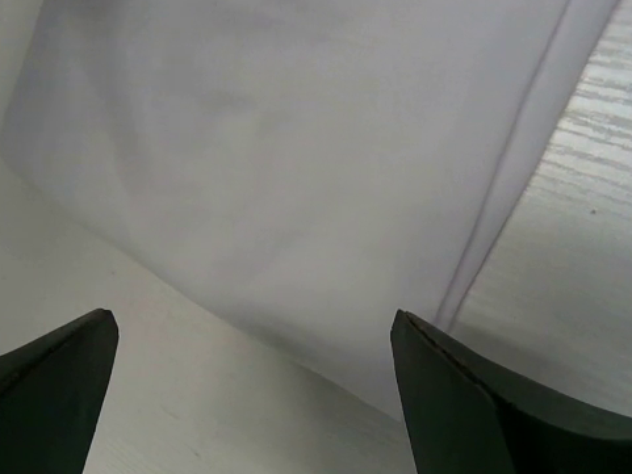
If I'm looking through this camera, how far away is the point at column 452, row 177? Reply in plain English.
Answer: Depth: 7.6 inches.
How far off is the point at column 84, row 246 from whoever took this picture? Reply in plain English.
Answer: The point at column 84, row 246 sits about 10.8 inches away.
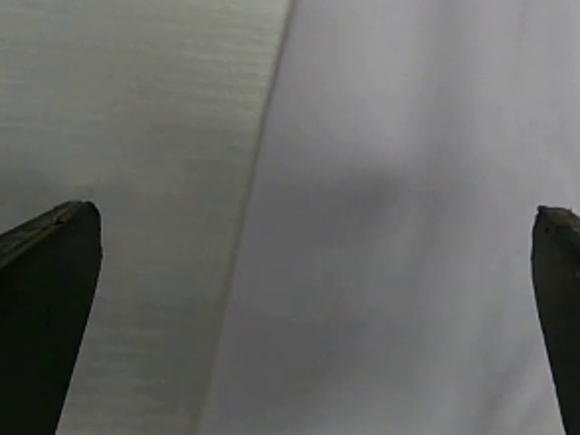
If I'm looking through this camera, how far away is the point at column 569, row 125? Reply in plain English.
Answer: Depth: 8.3 inches.
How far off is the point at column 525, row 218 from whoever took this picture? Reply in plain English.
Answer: The point at column 525, row 218 sits about 8.6 inches away.
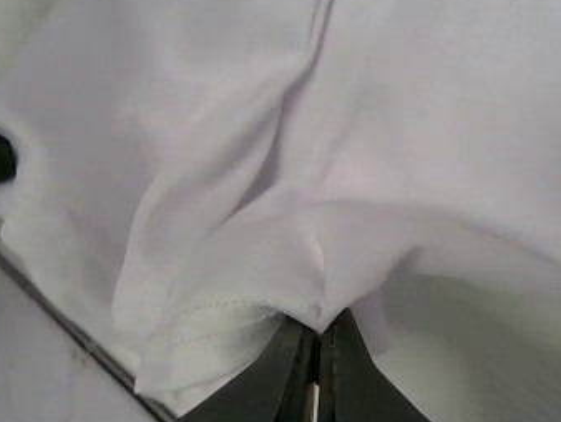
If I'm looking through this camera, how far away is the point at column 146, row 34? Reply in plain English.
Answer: Depth: 10.2 inches.
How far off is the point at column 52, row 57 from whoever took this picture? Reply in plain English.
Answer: The point at column 52, row 57 sits about 10.7 inches away.
